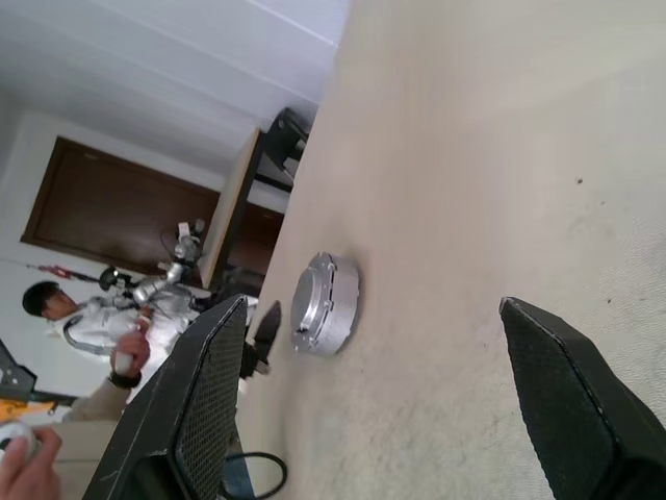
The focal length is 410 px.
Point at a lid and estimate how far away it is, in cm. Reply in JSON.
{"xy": [325, 305], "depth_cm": 37.3}
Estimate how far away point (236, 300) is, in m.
0.10
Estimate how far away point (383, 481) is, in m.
0.27
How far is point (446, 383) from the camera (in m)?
0.24
